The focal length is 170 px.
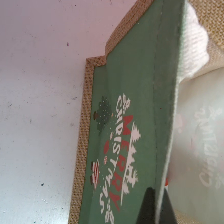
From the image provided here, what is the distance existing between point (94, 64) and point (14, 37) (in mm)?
110

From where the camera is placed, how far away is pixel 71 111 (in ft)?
0.95

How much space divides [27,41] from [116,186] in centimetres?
23.9

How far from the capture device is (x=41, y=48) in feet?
0.93

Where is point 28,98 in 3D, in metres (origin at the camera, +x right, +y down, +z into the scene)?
(-0.112, -0.019, 0.277)

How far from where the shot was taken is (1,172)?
0.26 metres

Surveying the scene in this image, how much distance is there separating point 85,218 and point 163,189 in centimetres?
22.5

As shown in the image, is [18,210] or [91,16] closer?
[18,210]

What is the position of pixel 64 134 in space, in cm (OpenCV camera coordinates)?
(-6.7, 3.0, 28.5)

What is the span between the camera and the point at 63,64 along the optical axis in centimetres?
29.1

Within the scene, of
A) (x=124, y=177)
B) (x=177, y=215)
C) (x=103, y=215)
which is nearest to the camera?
(x=124, y=177)

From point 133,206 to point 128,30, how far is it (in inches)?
4.93

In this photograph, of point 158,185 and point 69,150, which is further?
point 69,150

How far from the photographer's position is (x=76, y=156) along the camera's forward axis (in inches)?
11.31

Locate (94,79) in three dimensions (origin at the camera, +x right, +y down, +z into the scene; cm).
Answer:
(-2.5, -5.0, 29.2)

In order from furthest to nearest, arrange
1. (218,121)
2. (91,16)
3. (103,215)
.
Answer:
(91,16), (218,121), (103,215)

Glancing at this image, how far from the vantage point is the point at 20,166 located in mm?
270

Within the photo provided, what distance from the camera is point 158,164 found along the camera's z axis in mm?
85

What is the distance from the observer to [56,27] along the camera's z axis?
0.29 metres

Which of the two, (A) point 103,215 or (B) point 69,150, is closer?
(A) point 103,215

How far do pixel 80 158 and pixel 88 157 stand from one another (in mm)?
14

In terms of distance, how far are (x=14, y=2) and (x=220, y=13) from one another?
290mm

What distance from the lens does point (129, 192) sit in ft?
0.38
